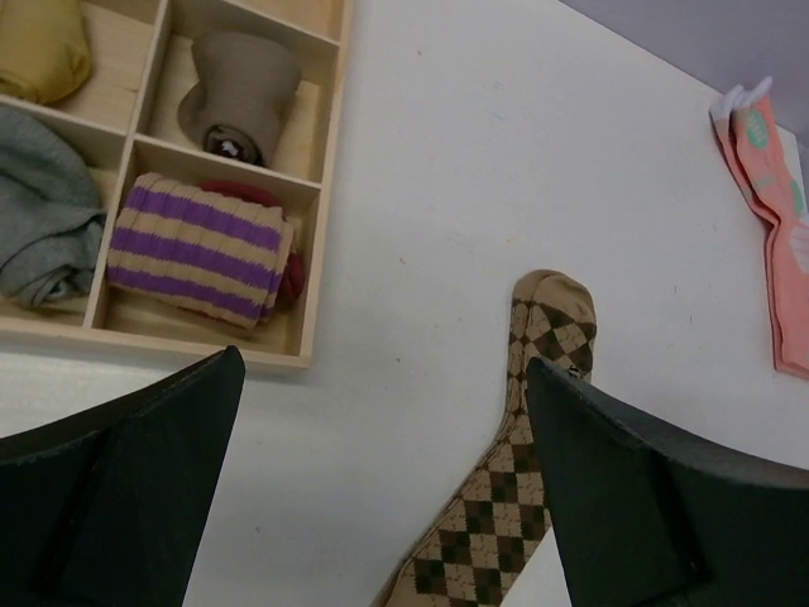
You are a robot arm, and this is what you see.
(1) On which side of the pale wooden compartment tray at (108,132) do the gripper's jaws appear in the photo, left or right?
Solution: right
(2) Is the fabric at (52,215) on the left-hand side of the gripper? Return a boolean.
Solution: true
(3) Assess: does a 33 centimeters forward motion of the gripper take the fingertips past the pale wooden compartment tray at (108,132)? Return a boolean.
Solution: true
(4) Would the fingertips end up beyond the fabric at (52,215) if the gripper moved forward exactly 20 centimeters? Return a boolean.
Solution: true
